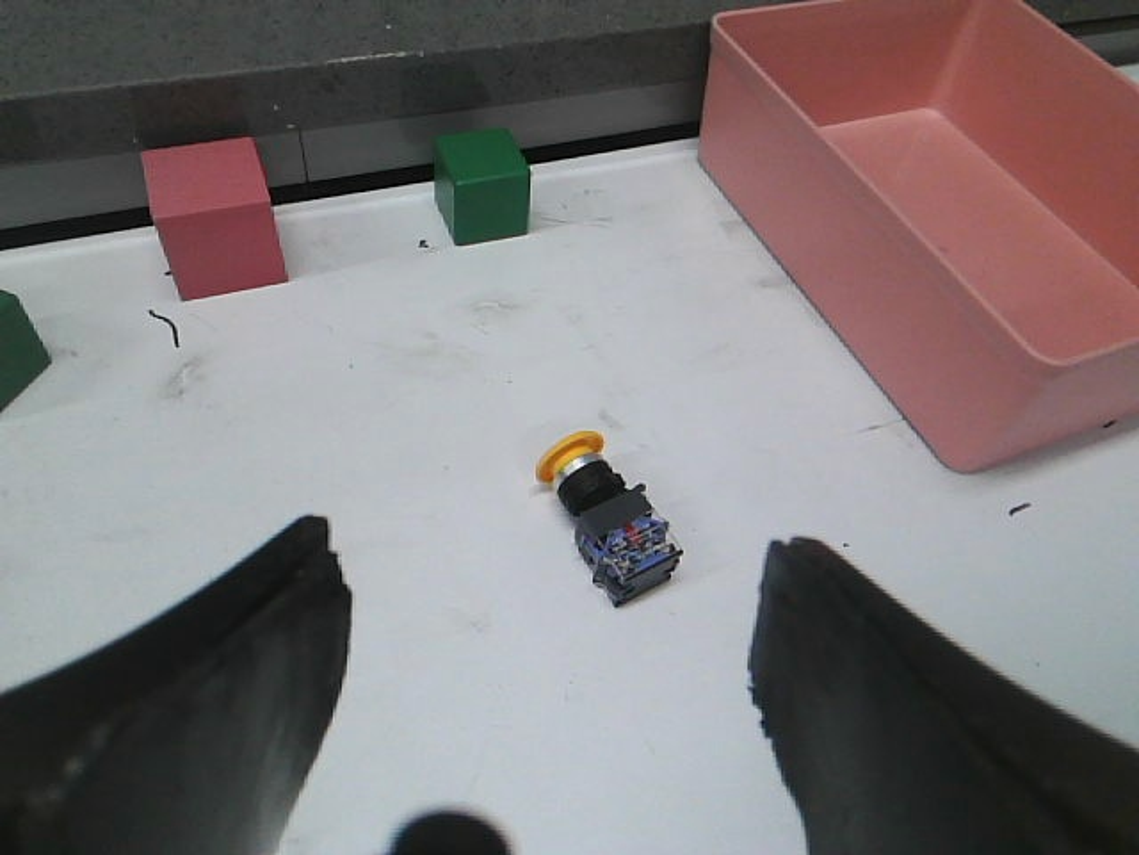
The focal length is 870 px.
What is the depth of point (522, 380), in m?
0.483
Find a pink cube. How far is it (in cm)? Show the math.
Location: (207, 191)
Endpoints: (196, 144), (230, 290)
Apparent size = sqrt((230 - 196)**2 + (290 - 144)**2) = 150 px
Actual size ~ 8.1 cm
Distance from the camera = focal length * actual size / apparent size = 870 * 8.1 / 150 = 47.0 cm
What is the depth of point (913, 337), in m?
0.457
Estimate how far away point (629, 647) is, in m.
0.391
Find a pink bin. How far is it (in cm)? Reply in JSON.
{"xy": [931, 159], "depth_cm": 64.7}
